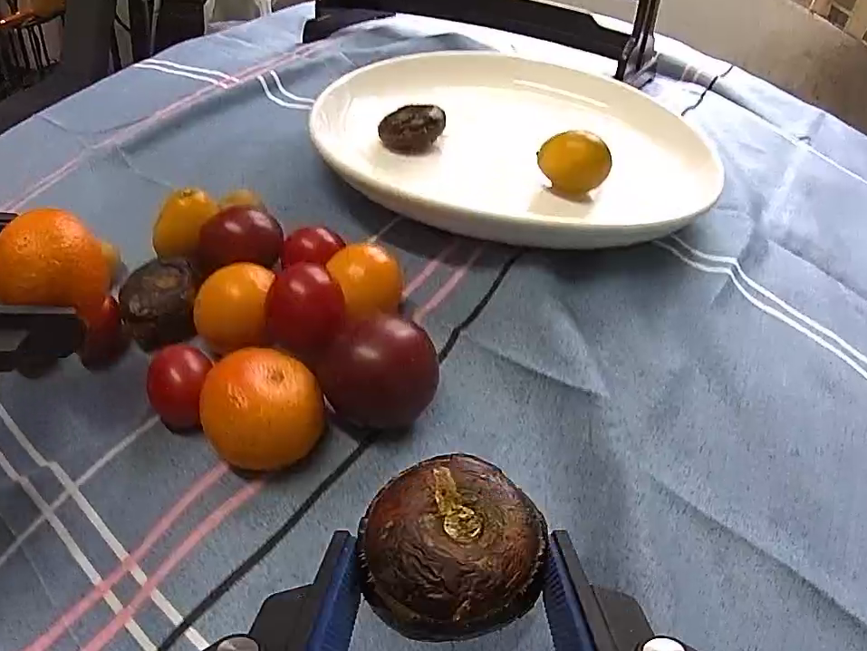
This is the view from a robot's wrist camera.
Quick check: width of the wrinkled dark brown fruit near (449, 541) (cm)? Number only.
3.9

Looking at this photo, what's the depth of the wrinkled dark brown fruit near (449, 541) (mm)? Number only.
108

